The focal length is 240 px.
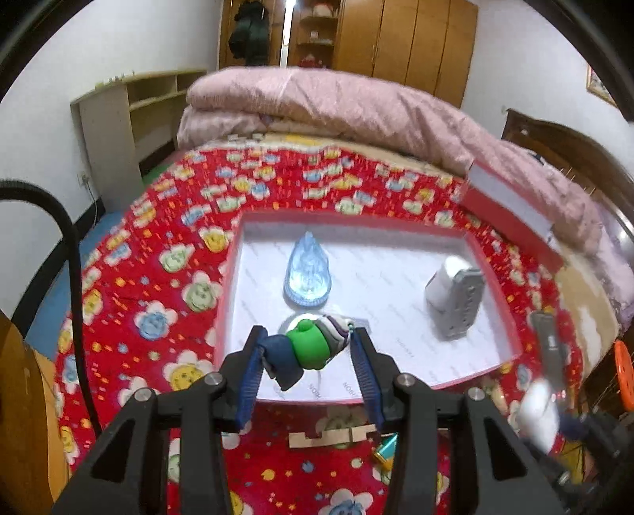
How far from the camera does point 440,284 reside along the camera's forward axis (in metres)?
0.21

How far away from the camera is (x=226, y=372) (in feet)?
0.27

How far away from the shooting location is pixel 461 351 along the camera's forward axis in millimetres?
198

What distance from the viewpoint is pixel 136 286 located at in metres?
0.20

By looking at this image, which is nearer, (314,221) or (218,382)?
(218,382)

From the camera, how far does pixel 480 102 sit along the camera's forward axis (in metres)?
1.68

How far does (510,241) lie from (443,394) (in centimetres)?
46.4

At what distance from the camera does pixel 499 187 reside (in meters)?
0.42

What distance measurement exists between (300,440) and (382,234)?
0.22 meters

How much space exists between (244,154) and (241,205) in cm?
21.0

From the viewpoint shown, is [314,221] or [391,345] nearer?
[391,345]

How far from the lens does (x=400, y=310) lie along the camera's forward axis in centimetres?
22.0

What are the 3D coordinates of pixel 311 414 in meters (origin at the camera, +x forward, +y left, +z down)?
(0.158, -0.003, 0.106)

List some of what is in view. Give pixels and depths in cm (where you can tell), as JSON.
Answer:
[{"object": "red shallow box", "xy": [264, 277], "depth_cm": 22.5}, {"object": "clear blue teardrop-shaped ornament", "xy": [308, 273]}, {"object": "grey-and-white block-shaped gadget", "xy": [456, 296], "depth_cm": 18.8}, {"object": "folded pink quilt", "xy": [336, 106], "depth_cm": 58.1}]

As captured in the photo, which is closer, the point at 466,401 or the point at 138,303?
the point at 466,401

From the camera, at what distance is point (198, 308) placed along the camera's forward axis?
7.71 inches

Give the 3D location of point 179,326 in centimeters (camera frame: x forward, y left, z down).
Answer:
(18.5, 10.9, 4.8)

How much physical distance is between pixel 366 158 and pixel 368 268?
343 millimetres
